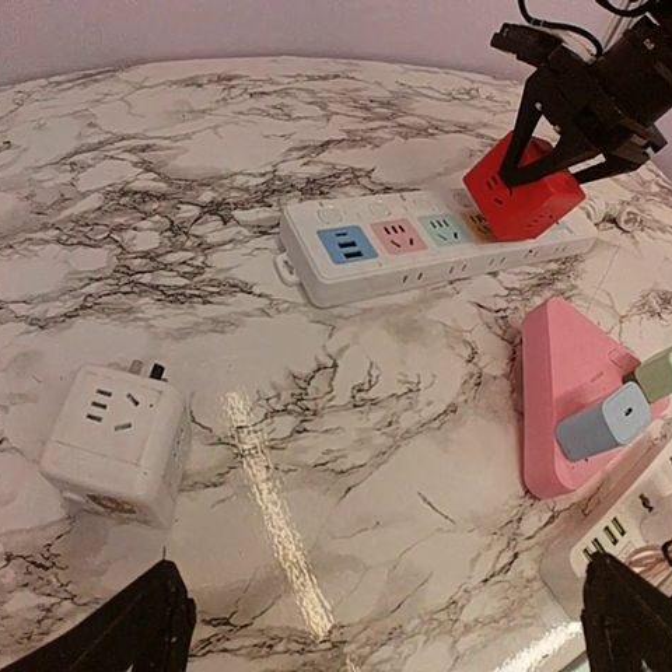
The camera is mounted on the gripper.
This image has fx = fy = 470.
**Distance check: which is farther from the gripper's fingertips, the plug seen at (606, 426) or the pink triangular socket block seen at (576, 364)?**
The pink triangular socket block.

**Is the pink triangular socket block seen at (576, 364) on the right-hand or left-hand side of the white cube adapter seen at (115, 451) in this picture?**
Right.

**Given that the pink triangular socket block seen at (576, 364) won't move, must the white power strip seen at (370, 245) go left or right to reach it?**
Right.

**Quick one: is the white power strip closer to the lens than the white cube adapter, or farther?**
Farther.

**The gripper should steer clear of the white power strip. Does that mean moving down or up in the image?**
Down.

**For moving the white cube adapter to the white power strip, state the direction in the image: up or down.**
Up.

